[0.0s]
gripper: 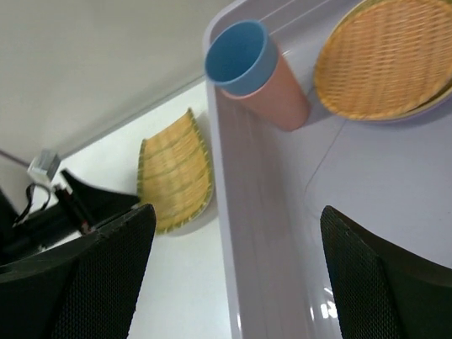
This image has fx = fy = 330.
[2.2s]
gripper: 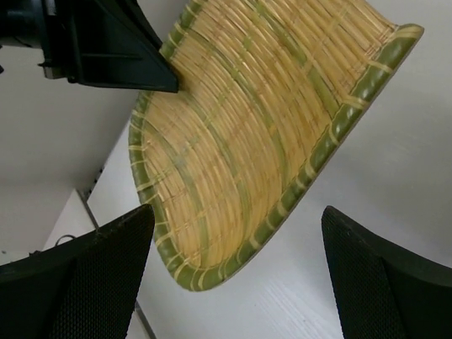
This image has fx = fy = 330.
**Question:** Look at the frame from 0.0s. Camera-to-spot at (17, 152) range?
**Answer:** 894mm

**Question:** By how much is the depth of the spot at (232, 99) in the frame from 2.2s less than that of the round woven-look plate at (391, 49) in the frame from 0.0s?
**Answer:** 187mm

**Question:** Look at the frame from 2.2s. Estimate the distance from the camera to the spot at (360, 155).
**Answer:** 360mm

